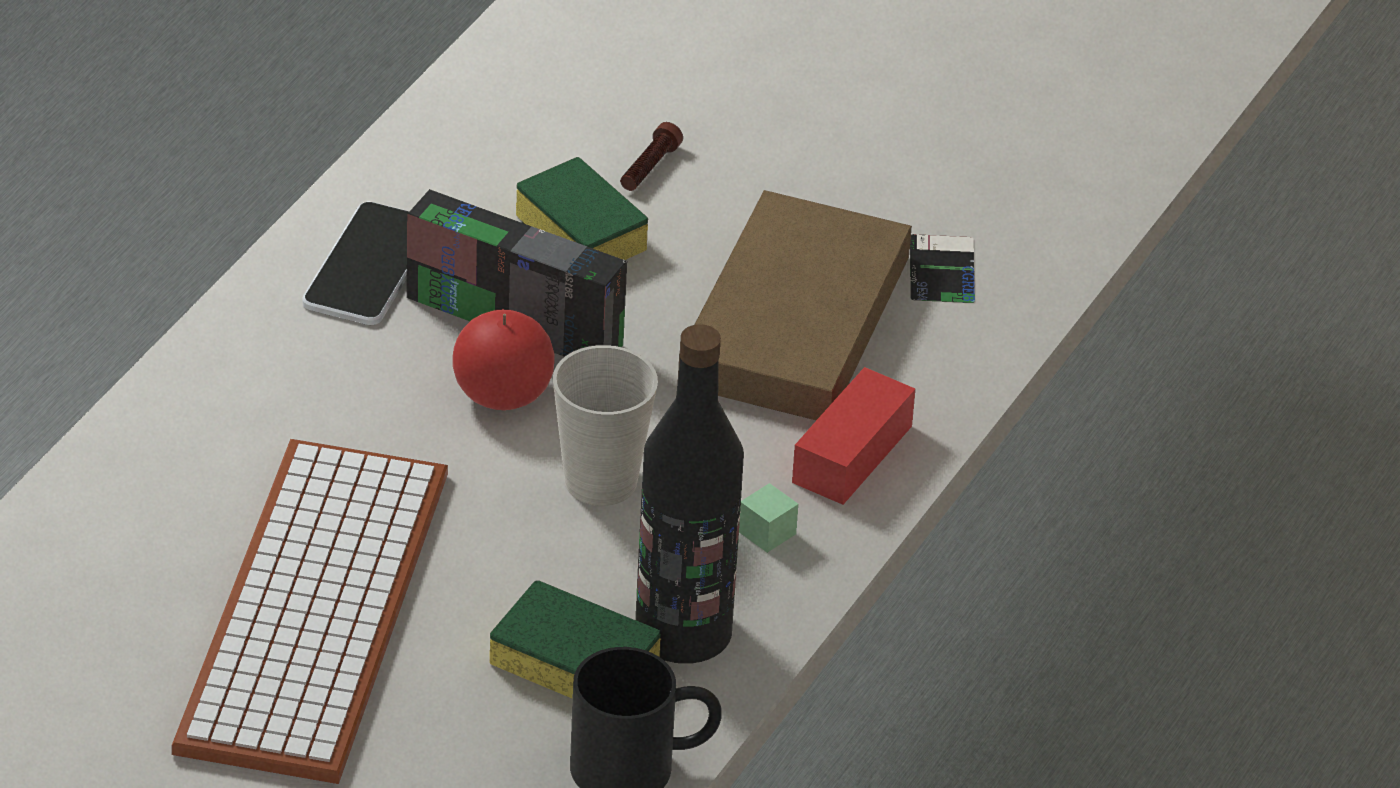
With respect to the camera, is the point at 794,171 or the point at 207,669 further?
the point at 794,171

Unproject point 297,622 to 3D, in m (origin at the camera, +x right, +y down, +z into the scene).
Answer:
(-0.311, 0.177, 4.225)

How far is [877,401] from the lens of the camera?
4.413 m

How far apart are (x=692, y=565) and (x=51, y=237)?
1.672 meters

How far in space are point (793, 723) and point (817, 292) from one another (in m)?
0.771

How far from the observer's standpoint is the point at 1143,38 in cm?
485.8

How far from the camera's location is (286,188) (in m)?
5.747

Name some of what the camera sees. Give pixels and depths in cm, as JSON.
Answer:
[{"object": "bolt", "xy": [652, 154], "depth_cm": 467.5}, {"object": "sponge", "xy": [582, 209], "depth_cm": 458.7}]

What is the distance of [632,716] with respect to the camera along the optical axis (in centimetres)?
406.0

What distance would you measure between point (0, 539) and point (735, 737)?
0.610 meters

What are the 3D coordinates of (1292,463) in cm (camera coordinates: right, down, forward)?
(59.5, 7.0, 549.1)

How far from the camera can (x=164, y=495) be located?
4352 millimetres

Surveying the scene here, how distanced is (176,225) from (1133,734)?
1.191 meters

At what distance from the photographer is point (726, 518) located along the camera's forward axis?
13.609 feet

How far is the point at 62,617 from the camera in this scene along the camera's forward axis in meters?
4.242

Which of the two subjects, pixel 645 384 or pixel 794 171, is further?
pixel 794 171

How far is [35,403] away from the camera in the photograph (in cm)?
547.5
